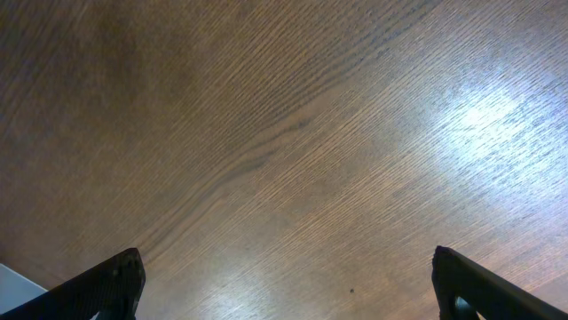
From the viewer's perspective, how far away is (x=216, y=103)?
225mm

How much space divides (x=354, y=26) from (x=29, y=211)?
336 millimetres

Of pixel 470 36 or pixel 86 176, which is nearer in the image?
pixel 470 36

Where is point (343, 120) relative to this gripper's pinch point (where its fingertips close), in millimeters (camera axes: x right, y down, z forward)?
(49, -65, 131)

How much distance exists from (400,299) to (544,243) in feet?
0.47

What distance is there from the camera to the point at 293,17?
0.648 feet

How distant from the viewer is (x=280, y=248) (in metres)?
0.28

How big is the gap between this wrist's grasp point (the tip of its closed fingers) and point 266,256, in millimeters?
201

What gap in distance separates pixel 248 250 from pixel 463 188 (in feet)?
0.67

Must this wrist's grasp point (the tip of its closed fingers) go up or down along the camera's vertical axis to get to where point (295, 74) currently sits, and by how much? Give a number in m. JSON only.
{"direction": "up", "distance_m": 0.097}

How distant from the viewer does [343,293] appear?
302mm

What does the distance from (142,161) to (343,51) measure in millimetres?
187

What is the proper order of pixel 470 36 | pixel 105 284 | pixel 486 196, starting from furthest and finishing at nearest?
pixel 486 196 → pixel 470 36 → pixel 105 284

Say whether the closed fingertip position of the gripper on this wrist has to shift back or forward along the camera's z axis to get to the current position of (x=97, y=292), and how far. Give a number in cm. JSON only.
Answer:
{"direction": "back", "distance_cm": 1.9}

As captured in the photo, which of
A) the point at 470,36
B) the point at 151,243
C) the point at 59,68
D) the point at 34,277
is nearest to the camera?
the point at 470,36

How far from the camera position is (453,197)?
0.25 metres

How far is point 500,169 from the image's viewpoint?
0.24 meters

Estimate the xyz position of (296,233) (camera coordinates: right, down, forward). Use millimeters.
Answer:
(15, 70, 272)

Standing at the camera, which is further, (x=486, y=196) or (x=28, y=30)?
(x=486, y=196)

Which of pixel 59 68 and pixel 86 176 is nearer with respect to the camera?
pixel 59 68

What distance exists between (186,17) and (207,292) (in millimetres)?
266

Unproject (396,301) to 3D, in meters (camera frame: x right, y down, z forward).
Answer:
(0.122, 0.152, 0.304)

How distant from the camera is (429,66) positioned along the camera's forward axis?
0.678 ft

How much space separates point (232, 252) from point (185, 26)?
0.673 feet

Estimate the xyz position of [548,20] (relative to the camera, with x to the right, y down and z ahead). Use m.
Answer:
(0.178, -0.093, 0.192)

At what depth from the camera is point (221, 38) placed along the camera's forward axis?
8.08 inches

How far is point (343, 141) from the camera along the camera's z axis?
23.3cm
